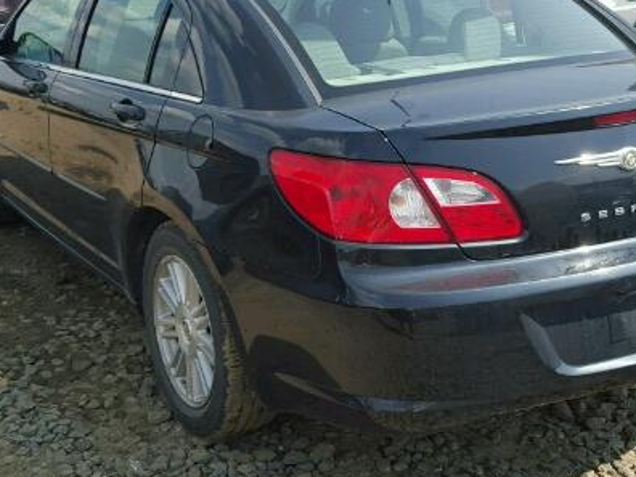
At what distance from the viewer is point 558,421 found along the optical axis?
3666mm

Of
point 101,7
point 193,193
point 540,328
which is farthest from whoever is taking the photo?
point 101,7

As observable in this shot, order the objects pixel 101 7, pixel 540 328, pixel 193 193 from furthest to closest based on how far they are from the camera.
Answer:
1. pixel 101 7
2. pixel 193 193
3. pixel 540 328

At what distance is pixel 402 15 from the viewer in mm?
3626

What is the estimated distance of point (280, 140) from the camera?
303 cm

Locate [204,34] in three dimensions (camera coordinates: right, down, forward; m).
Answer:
(-0.36, -0.64, 3.51)

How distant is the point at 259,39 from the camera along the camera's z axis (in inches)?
131

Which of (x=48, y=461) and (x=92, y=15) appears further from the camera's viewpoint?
(x=92, y=15)

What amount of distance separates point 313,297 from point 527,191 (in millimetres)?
615

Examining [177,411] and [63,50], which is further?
[63,50]

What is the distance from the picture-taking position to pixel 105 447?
12.2 ft

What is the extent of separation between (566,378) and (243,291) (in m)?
0.91

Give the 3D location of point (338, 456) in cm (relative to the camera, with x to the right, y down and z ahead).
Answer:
(6, 69, 356)

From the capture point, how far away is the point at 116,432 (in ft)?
12.4

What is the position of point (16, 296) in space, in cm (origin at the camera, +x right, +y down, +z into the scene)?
(-136, 26, 511)

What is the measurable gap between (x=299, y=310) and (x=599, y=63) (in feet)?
4.25

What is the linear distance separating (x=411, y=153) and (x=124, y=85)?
1.46 metres

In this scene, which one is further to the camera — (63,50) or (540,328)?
(63,50)

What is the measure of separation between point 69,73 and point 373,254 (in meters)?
2.05

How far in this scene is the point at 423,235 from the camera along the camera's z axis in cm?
284

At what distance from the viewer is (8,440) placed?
3787 millimetres

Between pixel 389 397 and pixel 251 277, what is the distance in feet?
1.73

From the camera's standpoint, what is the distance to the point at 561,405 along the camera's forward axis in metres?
3.75
